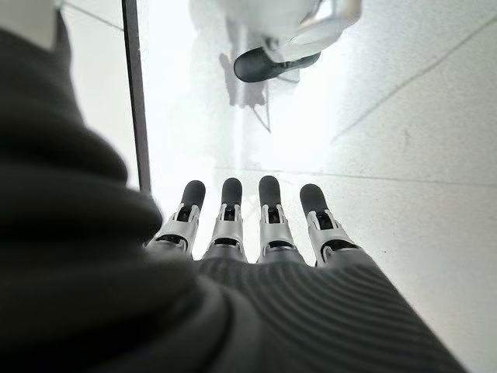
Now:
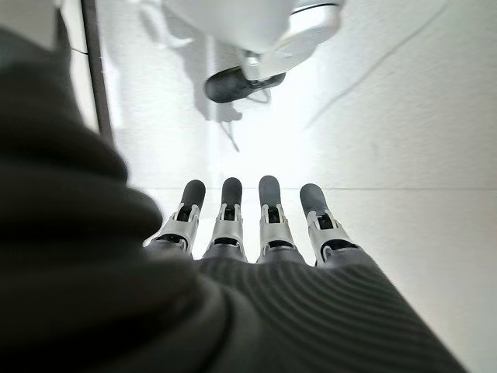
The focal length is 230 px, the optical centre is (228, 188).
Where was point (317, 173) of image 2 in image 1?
[341, 160]
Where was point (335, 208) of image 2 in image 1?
[356, 197]
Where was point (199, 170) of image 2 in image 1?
[223, 151]
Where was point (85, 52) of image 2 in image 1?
[122, 29]
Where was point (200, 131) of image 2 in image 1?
[227, 111]
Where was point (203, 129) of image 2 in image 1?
[230, 109]
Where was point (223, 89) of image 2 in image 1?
[251, 69]
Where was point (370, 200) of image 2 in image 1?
[395, 191]
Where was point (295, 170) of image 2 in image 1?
[319, 155]
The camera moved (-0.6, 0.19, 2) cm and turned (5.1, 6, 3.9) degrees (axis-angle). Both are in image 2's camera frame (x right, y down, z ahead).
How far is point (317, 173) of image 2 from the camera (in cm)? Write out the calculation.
In image 1: (341, 160)
Lens distortion: small
Without the rotation = (341, 160) rotated by (-5.1, -6, -3.9) degrees = (310, 175)
Disparity in x = 310 − 317 = -7 px, too small to triangulate
Depth by eye ≈ 50.8 cm
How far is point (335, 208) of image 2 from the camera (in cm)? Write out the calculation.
In image 1: (356, 197)
Lens distortion: small
Without the rotation = (356, 197) rotated by (-5.1, -6, -3.9) degrees = (328, 209)
Disparity in x = 328 − 335 = -7 px, too small to triangulate
Depth by eye ≈ 52.1 cm
